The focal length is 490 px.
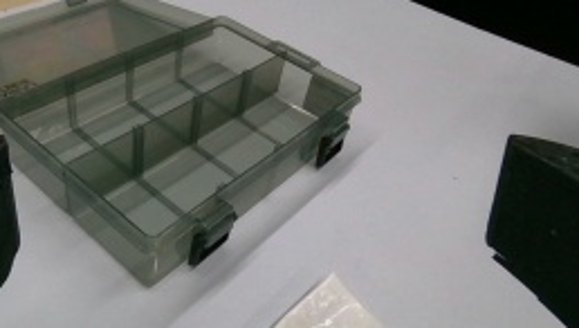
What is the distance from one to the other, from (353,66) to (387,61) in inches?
1.60

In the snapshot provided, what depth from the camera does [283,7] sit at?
1.694 ft

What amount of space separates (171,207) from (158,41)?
12.9 cm

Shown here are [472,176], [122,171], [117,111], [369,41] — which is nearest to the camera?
[122,171]

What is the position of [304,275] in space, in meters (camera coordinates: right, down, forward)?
(0.007, 0.058, 0.261)

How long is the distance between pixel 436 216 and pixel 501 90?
20.8 cm

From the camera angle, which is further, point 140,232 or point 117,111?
point 117,111

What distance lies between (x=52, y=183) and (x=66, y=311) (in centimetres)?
7.2

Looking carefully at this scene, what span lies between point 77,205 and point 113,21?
225mm

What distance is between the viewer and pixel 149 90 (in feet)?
1.139

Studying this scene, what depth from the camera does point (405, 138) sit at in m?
0.380

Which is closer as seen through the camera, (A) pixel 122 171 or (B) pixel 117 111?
(A) pixel 122 171

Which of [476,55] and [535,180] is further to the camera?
[476,55]

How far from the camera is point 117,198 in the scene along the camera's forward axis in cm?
26.8

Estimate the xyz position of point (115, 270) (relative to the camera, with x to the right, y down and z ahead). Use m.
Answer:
(-0.087, 0.053, 0.235)

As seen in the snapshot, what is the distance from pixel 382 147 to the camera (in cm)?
36.4

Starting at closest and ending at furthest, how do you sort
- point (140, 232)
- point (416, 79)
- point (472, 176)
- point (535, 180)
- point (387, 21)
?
point (535, 180) < point (140, 232) < point (472, 176) < point (416, 79) < point (387, 21)

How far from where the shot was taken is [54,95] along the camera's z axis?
280 millimetres

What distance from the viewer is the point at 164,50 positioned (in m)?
0.343

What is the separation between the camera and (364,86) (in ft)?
1.401

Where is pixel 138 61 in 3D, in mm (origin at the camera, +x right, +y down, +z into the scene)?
(-105, -71, 326)

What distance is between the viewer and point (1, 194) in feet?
0.248

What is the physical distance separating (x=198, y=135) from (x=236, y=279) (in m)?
0.110
